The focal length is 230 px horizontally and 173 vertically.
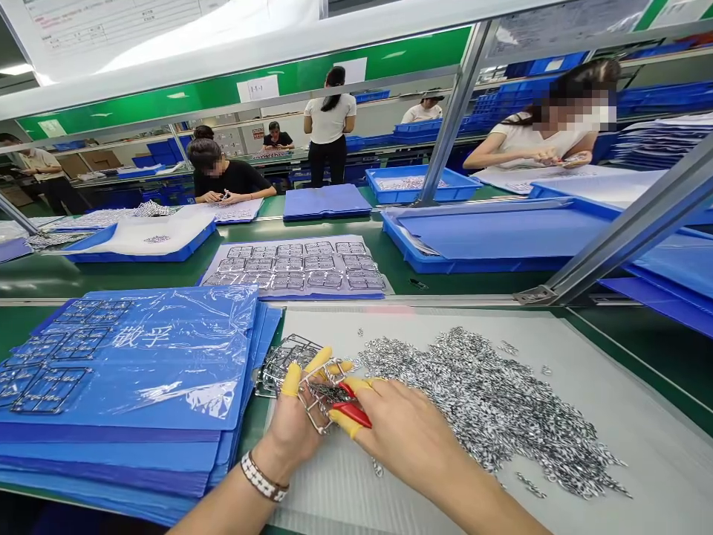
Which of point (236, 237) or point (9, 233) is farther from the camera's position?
point (236, 237)

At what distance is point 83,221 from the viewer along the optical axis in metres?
0.960

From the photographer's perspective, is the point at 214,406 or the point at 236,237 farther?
the point at 236,237

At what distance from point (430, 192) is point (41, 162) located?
4.081 m

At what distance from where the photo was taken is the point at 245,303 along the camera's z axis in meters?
0.473

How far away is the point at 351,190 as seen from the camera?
1235 mm

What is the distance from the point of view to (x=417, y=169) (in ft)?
5.578

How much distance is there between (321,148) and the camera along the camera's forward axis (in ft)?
7.552

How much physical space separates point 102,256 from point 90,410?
763 mm

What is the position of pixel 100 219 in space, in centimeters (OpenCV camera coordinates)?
(-152.3, -39.6, 96.0)

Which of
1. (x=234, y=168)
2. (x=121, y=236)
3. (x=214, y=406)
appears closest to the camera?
(x=214, y=406)

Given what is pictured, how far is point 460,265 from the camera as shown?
672 millimetres

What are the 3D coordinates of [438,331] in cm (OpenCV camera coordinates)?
(14.1, 16.1, 53.5)

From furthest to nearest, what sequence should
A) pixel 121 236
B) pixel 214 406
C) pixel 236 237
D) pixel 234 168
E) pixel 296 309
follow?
pixel 236 237, pixel 234 168, pixel 121 236, pixel 296 309, pixel 214 406

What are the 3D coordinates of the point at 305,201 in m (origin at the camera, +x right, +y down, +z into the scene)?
(-0.243, -0.431, 1.124)

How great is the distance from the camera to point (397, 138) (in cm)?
282.3

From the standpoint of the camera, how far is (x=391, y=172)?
157.3cm

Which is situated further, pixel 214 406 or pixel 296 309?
pixel 296 309

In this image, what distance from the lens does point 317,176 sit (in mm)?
2543

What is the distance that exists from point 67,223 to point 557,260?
88.31 inches

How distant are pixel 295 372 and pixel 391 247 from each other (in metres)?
0.657

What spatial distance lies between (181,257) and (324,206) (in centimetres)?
68.5

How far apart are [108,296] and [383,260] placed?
823 millimetres
